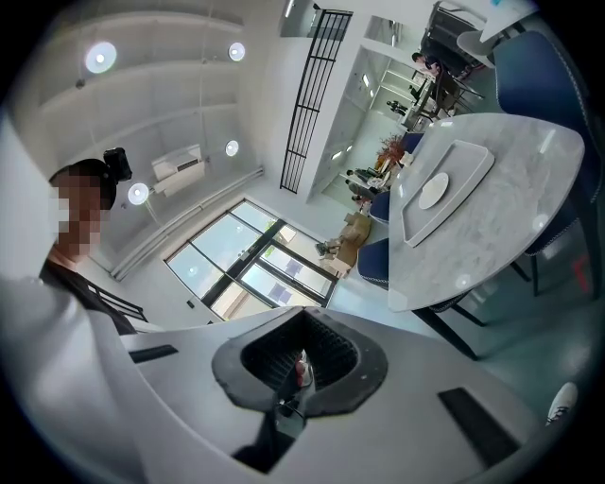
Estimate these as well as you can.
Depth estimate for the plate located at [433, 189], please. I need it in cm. 41.0 cm
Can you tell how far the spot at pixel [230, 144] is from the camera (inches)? 139.7 in
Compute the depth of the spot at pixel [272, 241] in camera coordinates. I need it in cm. 433.3 cm
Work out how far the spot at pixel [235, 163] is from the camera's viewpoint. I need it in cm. 482.9 cm
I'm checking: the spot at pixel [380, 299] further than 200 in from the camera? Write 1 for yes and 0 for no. 0
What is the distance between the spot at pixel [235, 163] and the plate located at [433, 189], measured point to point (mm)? 6026 mm
